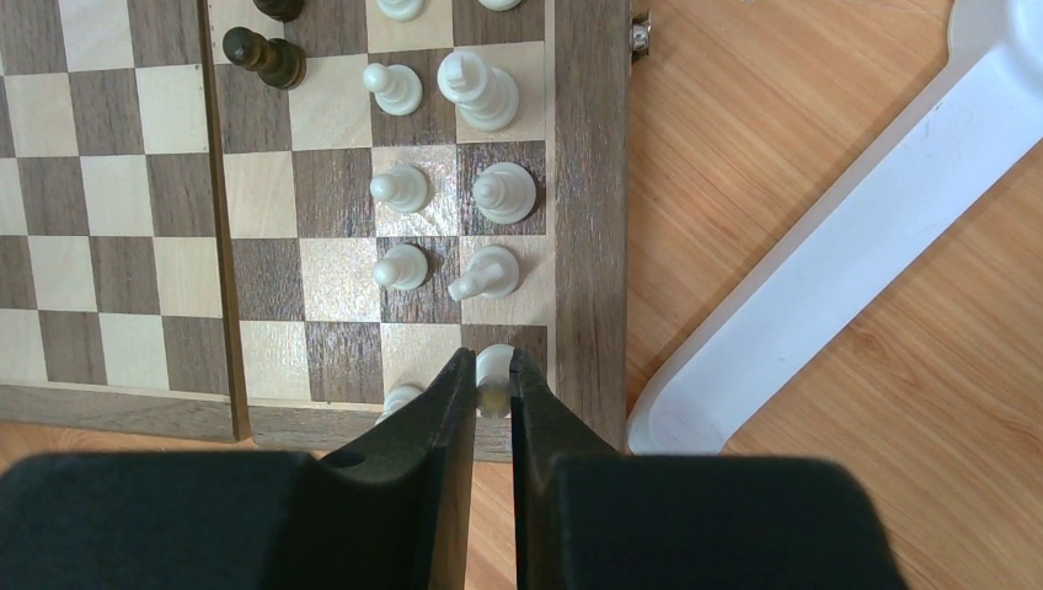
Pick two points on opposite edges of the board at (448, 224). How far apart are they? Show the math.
Real size ~ 14.2 cm
Opposite edges: (229, 224), (624, 224)
Size in pixels = 624 - 229 = 395 px
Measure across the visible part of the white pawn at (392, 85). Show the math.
Real size ~ 1.5 cm
Opposite edges: (390, 113), (394, 65)
Size in pixels = sqrt((394 - 390)**2 + (113 - 65)**2) = 48 px
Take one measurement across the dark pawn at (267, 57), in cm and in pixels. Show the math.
Real size ~ 2.6 cm
Opposite edges: (224, 36), (303, 75)
Size in pixels = sqrt((303 - 224)**2 + (75 - 36)**2) = 88 px
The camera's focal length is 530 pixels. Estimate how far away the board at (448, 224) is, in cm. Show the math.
Depth = focal length * real size / size in pixels = 530 * 14.2 / 395 = 19.1 cm
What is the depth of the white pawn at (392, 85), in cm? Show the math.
Depth = focal length * real size / size in pixels = 530 * 1.5 / 48 = 16.6 cm
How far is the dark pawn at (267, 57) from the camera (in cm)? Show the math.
Depth = focal length * real size / size in pixels = 530 * 2.6 / 88 = 15.7 cm
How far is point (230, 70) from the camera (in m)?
0.18
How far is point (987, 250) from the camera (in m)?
0.18
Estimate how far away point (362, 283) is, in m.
0.19
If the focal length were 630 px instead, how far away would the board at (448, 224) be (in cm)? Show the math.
Depth = focal length * real size / size in pixels = 630 * 14.2 / 395 = 22.6 cm
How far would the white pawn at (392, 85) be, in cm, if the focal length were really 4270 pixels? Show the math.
Depth = focal length * real size / size in pixels = 4270 * 1.5 / 48 = 133.4 cm
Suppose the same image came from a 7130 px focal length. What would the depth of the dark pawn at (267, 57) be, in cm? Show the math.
Depth = focal length * real size / size in pixels = 7130 * 2.6 / 88 = 210.7 cm
